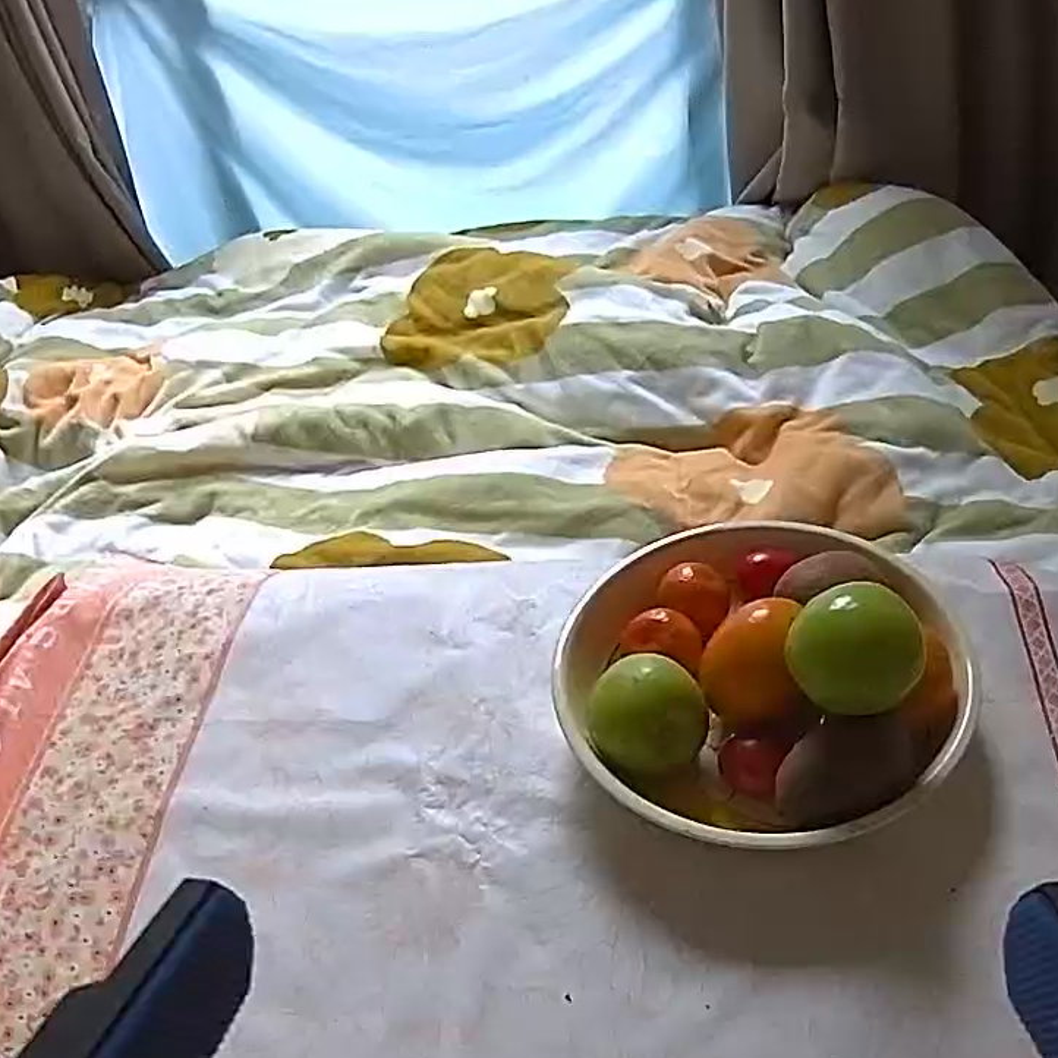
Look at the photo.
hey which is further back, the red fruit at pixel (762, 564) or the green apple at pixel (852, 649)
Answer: I'd go with the red fruit.
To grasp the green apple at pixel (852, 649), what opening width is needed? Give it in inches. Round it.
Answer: 2in, roughly.
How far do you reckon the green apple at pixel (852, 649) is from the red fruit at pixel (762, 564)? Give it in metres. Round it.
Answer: About 0.12m.
